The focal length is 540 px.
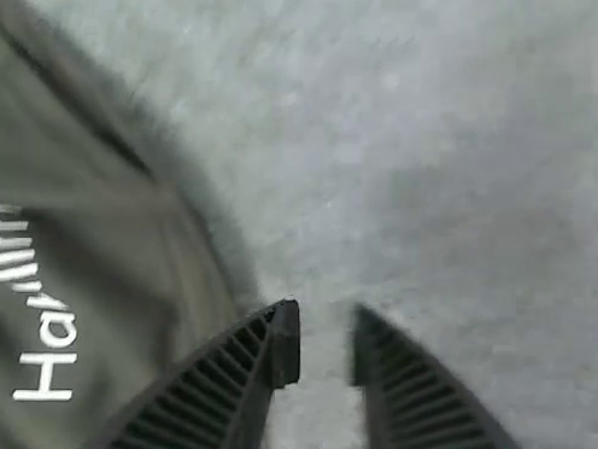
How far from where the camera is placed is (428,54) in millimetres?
237

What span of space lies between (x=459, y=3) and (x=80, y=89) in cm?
16.6

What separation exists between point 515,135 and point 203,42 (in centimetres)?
14.0

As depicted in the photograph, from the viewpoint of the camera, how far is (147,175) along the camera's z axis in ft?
0.732

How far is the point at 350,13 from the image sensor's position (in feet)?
0.772

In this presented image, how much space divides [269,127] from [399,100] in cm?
5.8

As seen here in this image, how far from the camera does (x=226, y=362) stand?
11.1 cm

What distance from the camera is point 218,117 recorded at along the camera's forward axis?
0.227 metres

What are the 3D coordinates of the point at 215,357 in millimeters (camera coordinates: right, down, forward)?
(-17, 27, 112)

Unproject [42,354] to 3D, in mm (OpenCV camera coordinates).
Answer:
(-97, 49, 215)

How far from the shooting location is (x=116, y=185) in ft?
0.728

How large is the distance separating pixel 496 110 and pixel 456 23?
0.139 ft

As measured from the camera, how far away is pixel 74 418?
21.4 cm

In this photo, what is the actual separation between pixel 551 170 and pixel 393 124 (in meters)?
0.075

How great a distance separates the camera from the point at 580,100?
241mm

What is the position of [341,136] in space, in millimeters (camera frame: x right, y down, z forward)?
(18, -37, 231)

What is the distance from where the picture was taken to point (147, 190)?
0.223 m
